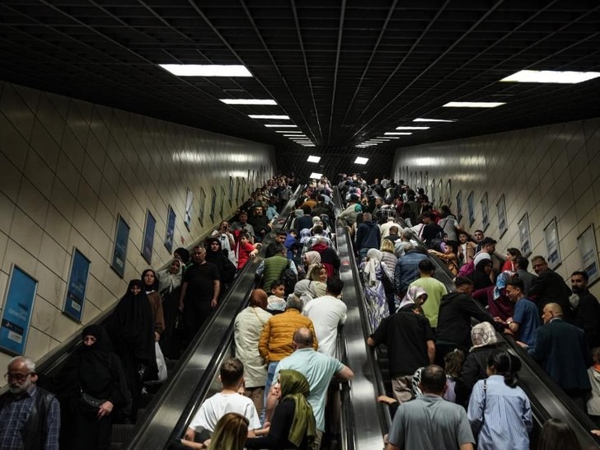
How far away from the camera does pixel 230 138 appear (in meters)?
18.2

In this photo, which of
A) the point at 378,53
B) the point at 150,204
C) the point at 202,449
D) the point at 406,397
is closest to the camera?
the point at 202,449

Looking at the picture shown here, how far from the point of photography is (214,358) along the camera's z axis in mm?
5501

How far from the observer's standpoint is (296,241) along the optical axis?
409 inches

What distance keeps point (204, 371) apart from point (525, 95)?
228 inches

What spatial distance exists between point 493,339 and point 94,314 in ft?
19.1

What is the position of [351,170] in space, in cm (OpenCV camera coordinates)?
(301, -319, 3260)

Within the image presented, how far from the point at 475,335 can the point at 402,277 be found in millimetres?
2629

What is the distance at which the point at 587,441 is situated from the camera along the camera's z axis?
408cm

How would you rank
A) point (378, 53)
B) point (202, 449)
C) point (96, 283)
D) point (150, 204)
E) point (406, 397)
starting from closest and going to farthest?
point (202, 449), point (406, 397), point (378, 53), point (96, 283), point (150, 204)

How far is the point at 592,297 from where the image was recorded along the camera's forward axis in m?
6.19

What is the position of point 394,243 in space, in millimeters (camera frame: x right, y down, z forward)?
(1681, 330, 9946)

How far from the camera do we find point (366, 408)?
14.7 ft

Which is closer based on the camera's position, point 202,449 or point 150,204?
point 202,449

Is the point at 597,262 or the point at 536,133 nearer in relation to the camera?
the point at 597,262

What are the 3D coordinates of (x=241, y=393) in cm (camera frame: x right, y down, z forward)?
(-44, 125, 415)

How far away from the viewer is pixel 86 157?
8.20 meters

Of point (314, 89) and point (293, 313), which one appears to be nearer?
point (293, 313)

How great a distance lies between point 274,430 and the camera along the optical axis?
3.61 m

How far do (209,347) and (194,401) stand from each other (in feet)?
3.28

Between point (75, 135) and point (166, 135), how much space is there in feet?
12.8

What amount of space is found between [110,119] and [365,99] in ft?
13.6

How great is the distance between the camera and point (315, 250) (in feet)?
28.6
